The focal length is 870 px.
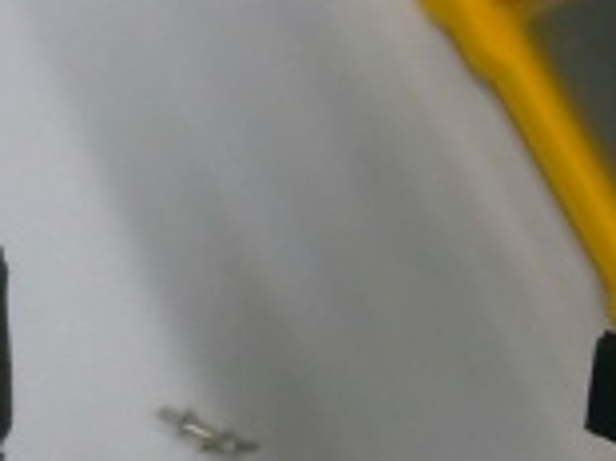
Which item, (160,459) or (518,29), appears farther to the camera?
(518,29)

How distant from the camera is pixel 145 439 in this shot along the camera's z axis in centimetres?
25.6

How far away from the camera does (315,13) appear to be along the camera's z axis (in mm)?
307

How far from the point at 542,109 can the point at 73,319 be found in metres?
0.163

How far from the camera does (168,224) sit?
0.905ft

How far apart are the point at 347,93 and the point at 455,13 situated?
4.4cm

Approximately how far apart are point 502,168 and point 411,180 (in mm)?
33

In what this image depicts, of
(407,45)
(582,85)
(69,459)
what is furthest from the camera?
(407,45)

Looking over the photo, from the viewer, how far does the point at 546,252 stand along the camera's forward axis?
0.297 metres

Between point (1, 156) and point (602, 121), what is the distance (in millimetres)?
188

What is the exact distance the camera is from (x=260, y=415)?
26.5cm

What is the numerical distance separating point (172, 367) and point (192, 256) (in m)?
0.036

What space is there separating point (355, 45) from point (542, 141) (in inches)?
2.80

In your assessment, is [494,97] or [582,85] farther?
[494,97]

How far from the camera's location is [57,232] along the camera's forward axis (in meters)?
0.268

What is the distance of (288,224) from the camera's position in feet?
0.930

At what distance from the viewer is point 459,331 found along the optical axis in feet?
0.932

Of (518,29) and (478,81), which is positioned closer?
(518,29)

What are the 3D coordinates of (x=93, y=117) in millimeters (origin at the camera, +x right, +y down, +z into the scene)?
(-71, -37, 281)

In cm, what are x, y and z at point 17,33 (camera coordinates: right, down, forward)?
(-9.8, -6.6, 28.4)

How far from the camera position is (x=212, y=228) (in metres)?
0.278

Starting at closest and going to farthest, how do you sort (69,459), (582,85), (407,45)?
(69,459), (582,85), (407,45)

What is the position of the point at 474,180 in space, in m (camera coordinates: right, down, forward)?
(0.056, -0.017, 0.300)
